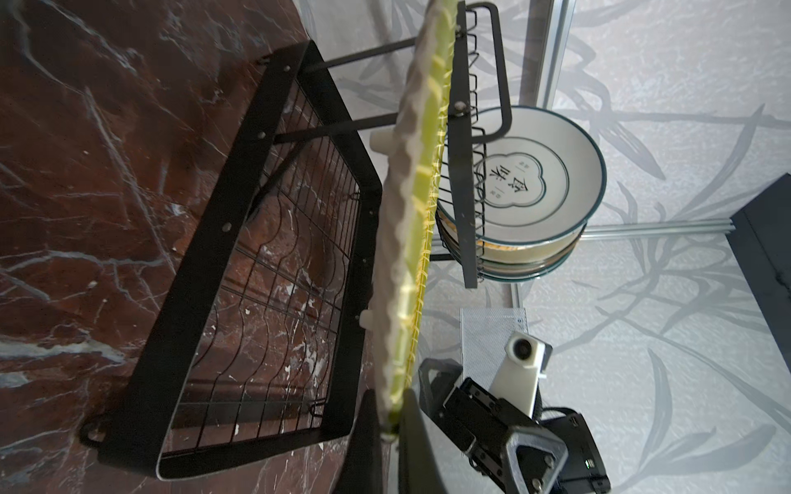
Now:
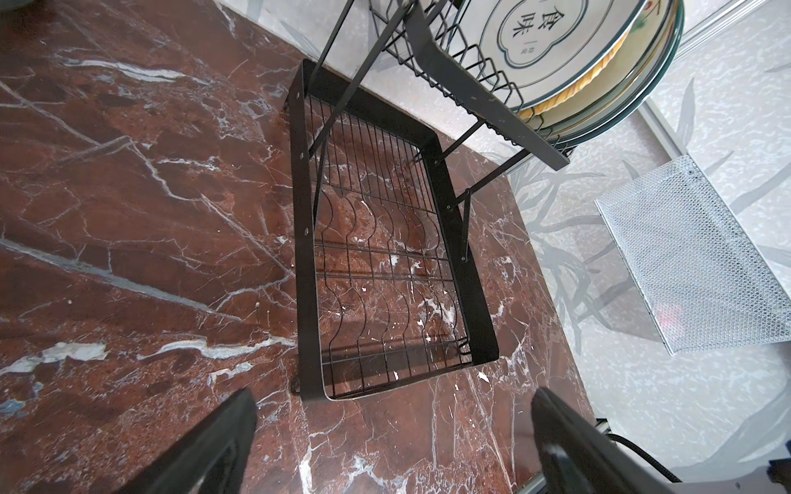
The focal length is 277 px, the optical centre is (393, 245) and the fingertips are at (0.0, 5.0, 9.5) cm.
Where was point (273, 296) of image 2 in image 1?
[124, 280]
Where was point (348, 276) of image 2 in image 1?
[240, 291]
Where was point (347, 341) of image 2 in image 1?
[201, 373]
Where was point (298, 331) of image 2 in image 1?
[146, 346]
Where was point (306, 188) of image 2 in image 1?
[253, 177]
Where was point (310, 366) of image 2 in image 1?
[144, 406]
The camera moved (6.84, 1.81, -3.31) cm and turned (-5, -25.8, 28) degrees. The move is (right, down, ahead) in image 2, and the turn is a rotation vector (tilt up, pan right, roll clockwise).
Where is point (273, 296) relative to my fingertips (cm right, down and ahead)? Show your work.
Match in image 1: (124, 280)
Lens distortion: small
With the camera's turn undone = (124, 280) rotated by (5, 25.8, -28) degrees = (328, 318)
Shift in x = 328 - 273 = 55 px
Pixels from centre = 328 - 393 = -65 px
Depth = (focal length * move right - pixels from centre * move ahead) / shift = (277 * 6.84 - (-65) * (-3.31)) / 55 = (1894.68 - 215.15) / 55 = 1679.53 / 55 = 30.5 cm
Right of the camera ≈ -13.2 cm
Down from the camera ≈ 5.2 cm
Offset = (right, down, depth) - fingertips = (-13.2, 5.2, 30.5) - (0.0, 5.0, 9.5) = (-13.2, 0.2, 21.0) cm
Would the fingertips close on that exact spot? no
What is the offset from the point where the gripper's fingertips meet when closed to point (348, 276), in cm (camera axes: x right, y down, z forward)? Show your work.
Match in image 1: (240, 291)
Lens distortion: small
With the camera's turn undone = (240, 291) rotated by (5, 25.8, -28) degrees = (403, 294)
Shift in x = 403 - 348 = 55 px
Pixels from centre = 403 - 393 = 10 px
Depth = (focal length * move right - pixels from centre * move ahead) / shift = (277 * 6.84 - 10 * (-3.31)) / 55 = (1894.68 - (-33.1)) / 55 = 1927.78 / 55 = 35.1 cm
Right of the camera ≈ -5.7 cm
Down from the camera ≈ 3.7 cm
Offset = (right, down, depth) - fingertips = (-5.7, 3.7, 35.1) - (0.0, 5.0, 9.5) = (-5.7, -1.3, 25.6) cm
Would the fingertips close on that exact spot? no
